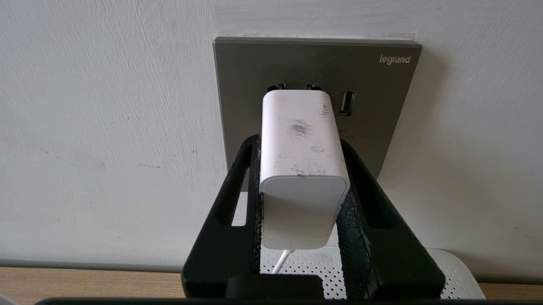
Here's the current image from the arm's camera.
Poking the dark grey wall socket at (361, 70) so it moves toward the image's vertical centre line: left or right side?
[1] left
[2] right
2
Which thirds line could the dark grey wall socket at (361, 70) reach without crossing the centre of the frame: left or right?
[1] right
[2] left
1
